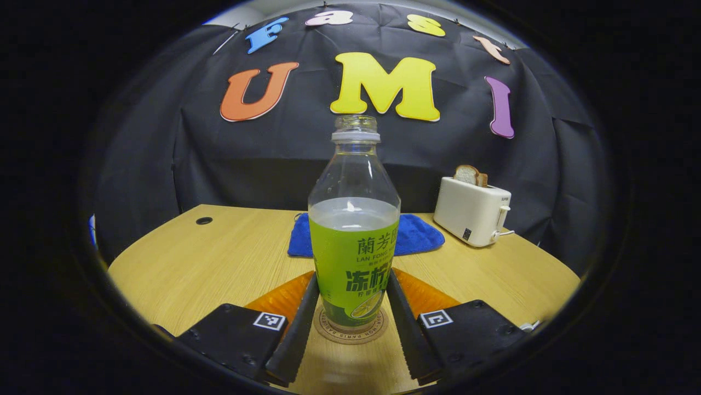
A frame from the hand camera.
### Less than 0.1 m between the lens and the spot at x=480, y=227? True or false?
False

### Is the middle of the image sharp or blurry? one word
Sharp

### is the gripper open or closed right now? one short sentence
The gripper is open, with its jaws apart.

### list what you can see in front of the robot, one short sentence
There's a bottle with a green label, a round coaster, a blue cloth and a white toaster with bread on a wooden table, with colorful letters on a black backdrop.

